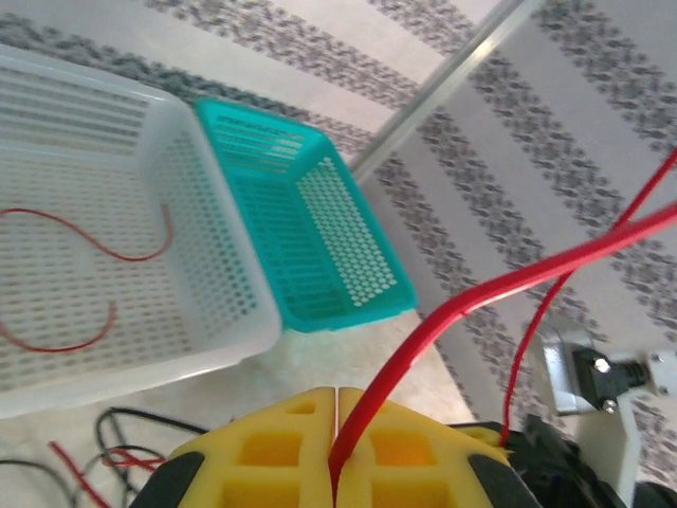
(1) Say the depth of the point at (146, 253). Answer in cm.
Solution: approximately 48.1 cm
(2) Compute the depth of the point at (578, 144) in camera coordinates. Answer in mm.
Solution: approximately 661 mm
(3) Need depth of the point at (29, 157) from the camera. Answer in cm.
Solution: approximately 45.3 cm
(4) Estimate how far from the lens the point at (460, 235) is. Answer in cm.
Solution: approximately 80.2 cm
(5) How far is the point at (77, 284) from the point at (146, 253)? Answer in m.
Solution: approximately 0.086 m
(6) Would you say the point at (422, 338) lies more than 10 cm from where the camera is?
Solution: no
